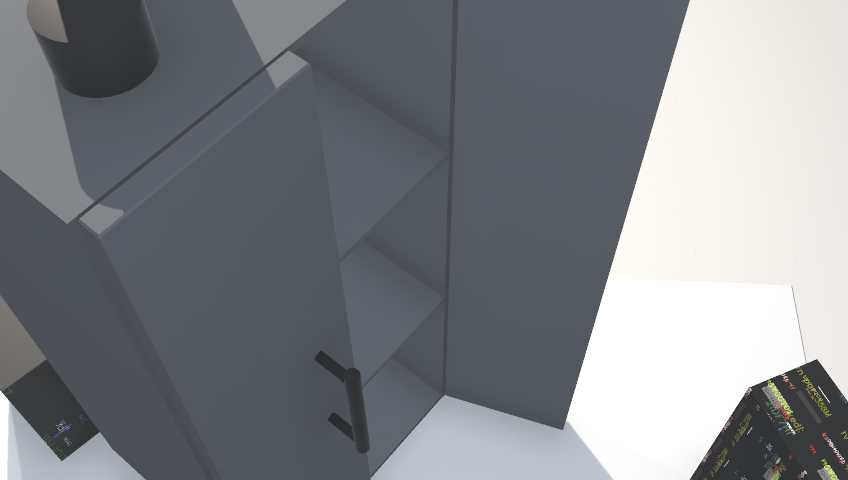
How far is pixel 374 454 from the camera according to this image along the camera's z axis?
0.945m

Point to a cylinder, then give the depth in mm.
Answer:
(95, 44), 400 mm

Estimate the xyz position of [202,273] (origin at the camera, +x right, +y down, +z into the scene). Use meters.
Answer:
(-0.106, 0.016, 0.460)

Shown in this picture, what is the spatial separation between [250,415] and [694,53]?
177.2 cm

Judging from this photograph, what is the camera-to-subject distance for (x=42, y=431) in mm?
893

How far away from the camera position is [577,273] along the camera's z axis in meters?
0.728

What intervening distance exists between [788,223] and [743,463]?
3.858ft

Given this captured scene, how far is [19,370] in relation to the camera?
826mm

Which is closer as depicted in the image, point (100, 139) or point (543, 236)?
point (100, 139)

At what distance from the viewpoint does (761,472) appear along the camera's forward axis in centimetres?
78.6

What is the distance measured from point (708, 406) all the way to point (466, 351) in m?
0.273

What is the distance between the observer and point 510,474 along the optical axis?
36.97 inches

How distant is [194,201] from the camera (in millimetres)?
422

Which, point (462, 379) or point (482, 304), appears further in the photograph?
point (462, 379)

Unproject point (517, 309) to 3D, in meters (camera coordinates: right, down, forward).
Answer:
(0.077, 0.058, 0.799)

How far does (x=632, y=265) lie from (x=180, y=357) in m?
1.436

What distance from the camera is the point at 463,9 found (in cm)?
54.8

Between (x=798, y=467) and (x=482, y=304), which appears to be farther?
(x=482, y=304)
